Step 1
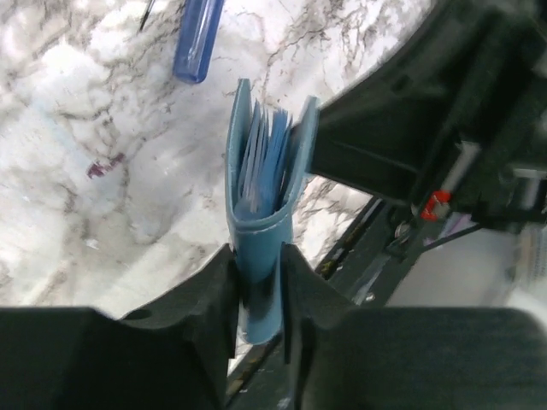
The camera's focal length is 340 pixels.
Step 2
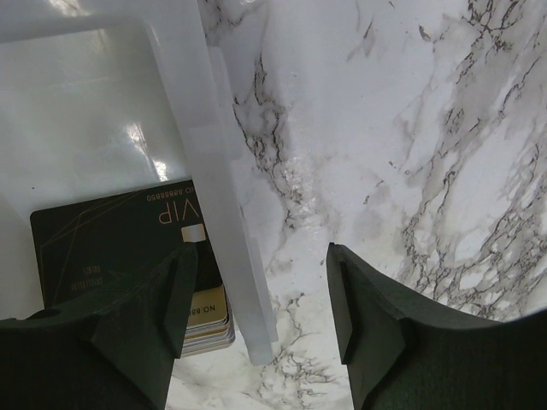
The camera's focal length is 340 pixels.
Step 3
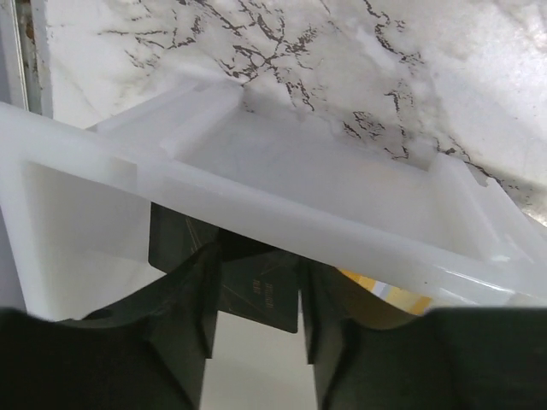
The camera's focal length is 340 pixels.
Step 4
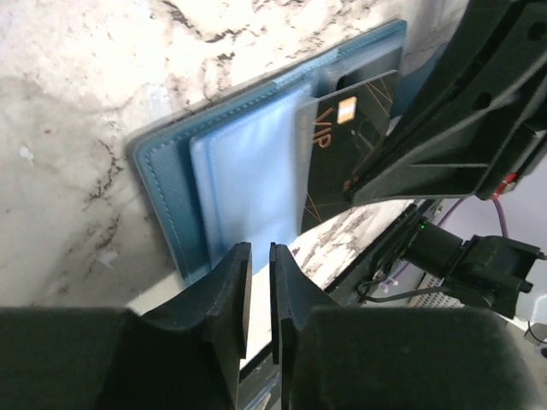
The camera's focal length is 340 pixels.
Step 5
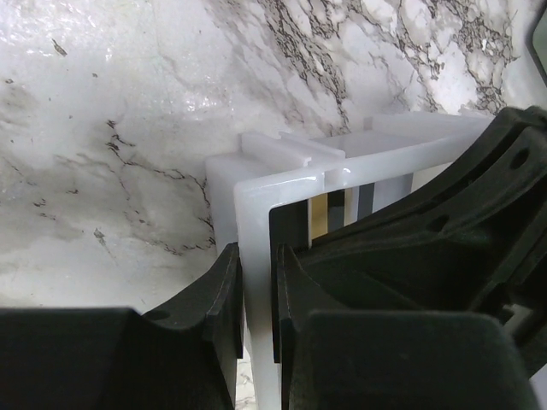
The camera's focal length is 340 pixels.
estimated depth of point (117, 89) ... 14.6 centimeters
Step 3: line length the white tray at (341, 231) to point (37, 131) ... 6.8 centimeters
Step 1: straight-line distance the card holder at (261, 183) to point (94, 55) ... 16.0 centimeters
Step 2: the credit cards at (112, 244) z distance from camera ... 16.2 centimeters
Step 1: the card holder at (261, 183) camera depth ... 10.7 centimeters
